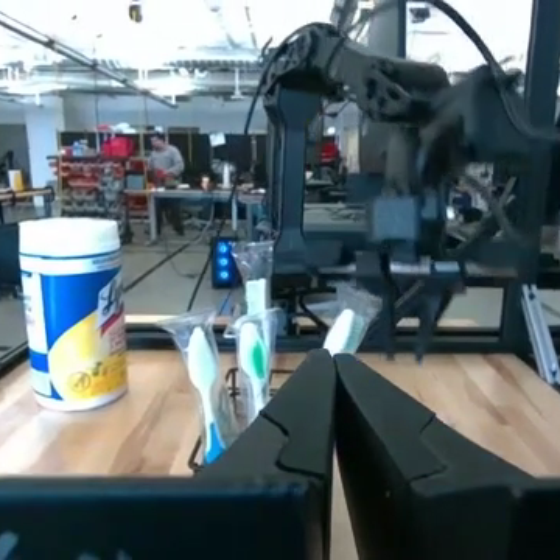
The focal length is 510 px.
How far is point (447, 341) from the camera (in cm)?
72.8
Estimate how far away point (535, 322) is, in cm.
67.7
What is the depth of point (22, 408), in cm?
54.4
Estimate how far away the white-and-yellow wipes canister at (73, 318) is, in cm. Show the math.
Physical span ≈ 20.5 cm
Endpoints: (68, 219), (79, 410)
Span in pixels = sqrt((79 - 68)^2 + (410 - 219)^2) = 191 px
Depth = focal length * physical span / span in pixels = 510 * 20.5 / 191 = 54.7 cm
